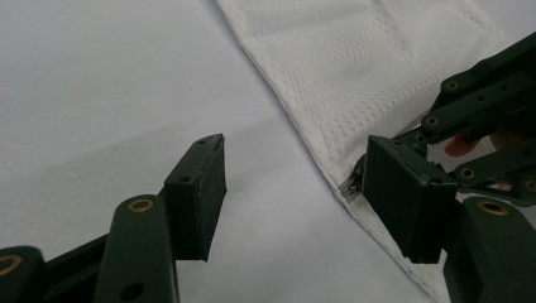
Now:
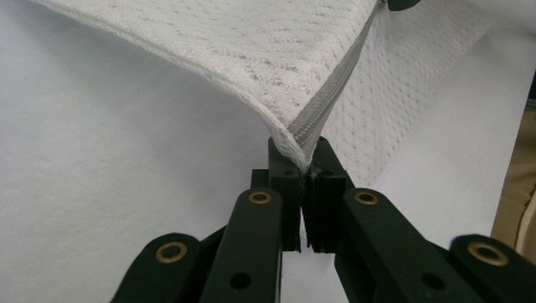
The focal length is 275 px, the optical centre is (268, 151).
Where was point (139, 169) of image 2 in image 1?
[274, 181]
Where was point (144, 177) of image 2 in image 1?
[276, 187]
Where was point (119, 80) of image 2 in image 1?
[272, 115]
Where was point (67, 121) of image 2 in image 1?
[237, 135]
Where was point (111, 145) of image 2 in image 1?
[260, 159]
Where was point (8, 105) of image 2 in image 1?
[207, 116]
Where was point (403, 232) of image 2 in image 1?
on the gripper
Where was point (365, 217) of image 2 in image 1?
on the gripper
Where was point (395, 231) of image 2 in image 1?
on the gripper
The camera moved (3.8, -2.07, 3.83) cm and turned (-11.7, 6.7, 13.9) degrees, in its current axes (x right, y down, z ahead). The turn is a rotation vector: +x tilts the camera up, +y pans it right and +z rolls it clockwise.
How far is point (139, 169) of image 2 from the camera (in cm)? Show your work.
Match in image 1: (274, 181)
Lens distortion: small
Without the rotation = (274, 181) rotated by (11.7, -6.7, -13.9) degrees = (242, 127)
Shift in x = 242 − 139 = 103 px
Pixels from centre = 242 − 268 = -26 px
Depth = (focal length × move right − pixels from centre × move ahead) ÷ shift = (275 × 3.8 − (-26) × 3.83) ÷ 103 = (1045 − (-99.58)) ÷ 103 = 1144.58 ÷ 103 = 11.1 cm
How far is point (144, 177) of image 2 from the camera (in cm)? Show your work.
Match in image 1: (276, 187)
Lens distortion: small
Without the rotation = (276, 187) rotated by (11.7, -6.7, -13.9) degrees = (246, 132)
Shift in x = 246 − 144 = 102 px
Pixels from centre = 246 − 268 = -22 px
Depth = (focal length × move right − pixels from centre × move ahead) ÷ shift = (275 × 3.8 − (-22) × 3.83) ÷ 102 = (1045 − (-84.26)) ÷ 102 = 1129.26 ÷ 102 = 11.1 cm
